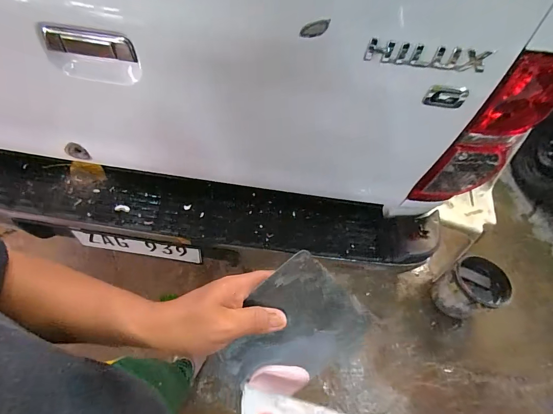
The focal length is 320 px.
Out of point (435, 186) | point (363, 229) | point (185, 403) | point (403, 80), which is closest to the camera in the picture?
point (403, 80)

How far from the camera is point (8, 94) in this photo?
718mm

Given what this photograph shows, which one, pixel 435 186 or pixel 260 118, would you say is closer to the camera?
pixel 260 118

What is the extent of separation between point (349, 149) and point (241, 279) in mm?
479

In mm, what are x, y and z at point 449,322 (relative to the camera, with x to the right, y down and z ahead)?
(801, 547, 1621)

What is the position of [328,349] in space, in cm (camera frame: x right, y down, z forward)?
(4.6, 13.2, 30.7)

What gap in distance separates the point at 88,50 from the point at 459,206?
1435 mm

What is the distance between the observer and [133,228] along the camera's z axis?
0.771m

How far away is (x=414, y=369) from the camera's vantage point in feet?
4.655

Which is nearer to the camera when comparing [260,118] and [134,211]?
[260,118]

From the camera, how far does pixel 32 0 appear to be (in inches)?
20.66

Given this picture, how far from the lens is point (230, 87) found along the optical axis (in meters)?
0.624

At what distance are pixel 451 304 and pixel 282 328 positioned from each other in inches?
57.61

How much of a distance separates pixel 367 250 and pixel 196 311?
628 millimetres

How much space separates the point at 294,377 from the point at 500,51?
535 mm

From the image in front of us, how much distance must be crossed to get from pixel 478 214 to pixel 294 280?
1.349 metres

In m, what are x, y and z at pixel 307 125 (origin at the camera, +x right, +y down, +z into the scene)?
(0.060, -0.168, 0.677)

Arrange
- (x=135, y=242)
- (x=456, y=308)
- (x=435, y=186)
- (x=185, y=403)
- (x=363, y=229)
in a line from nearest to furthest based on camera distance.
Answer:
(x=435, y=186) < (x=363, y=229) < (x=135, y=242) < (x=185, y=403) < (x=456, y=308)

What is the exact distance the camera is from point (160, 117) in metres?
0.702

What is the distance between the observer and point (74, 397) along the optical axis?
0.858ft

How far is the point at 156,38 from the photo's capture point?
543 millimetres

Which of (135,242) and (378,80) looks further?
(135,242)

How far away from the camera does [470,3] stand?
0.460 meters
